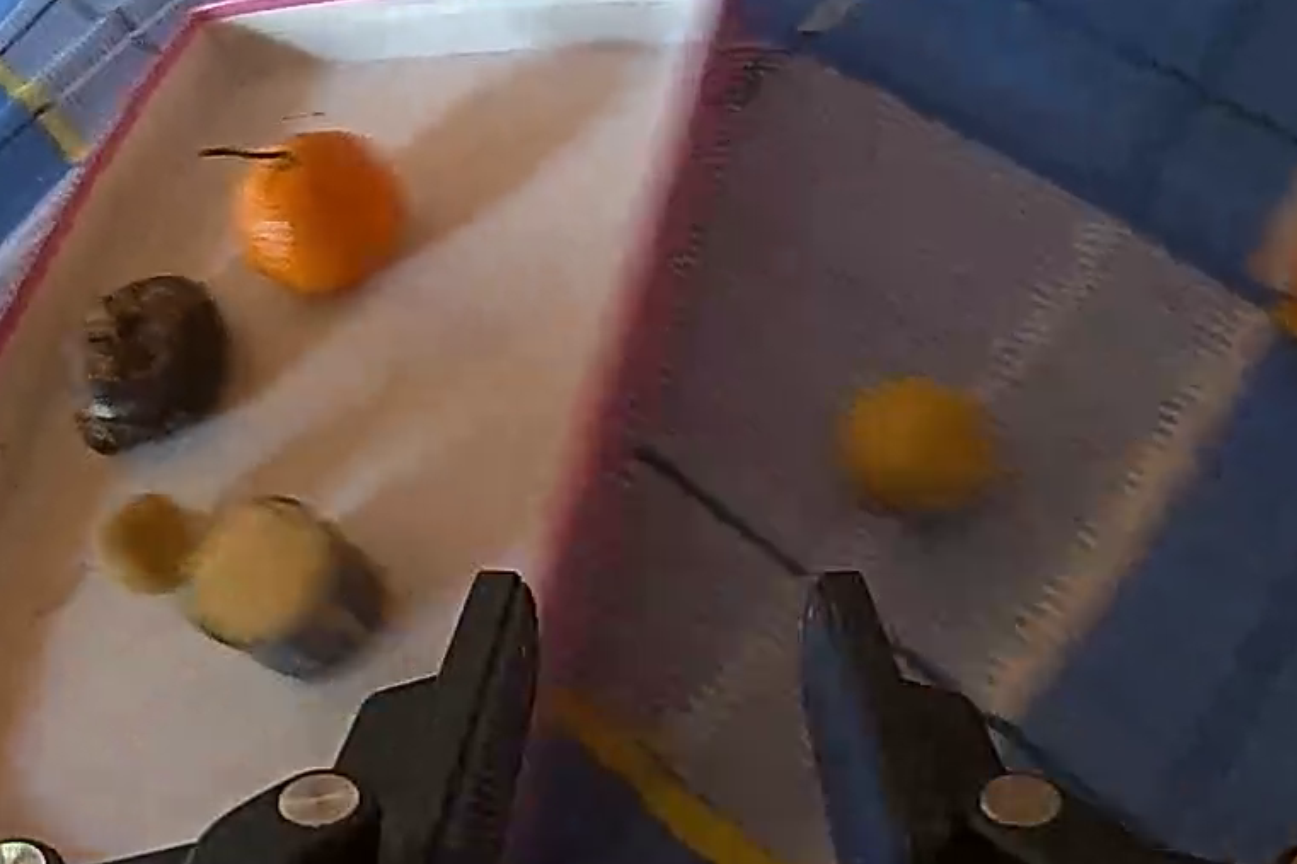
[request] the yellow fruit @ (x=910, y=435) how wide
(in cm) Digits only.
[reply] 2.8
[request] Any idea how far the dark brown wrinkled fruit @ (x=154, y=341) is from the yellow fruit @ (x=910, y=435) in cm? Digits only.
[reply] 18.0
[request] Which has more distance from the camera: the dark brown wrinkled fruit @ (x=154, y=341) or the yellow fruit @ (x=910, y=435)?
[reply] dark brown wrinkled fruit
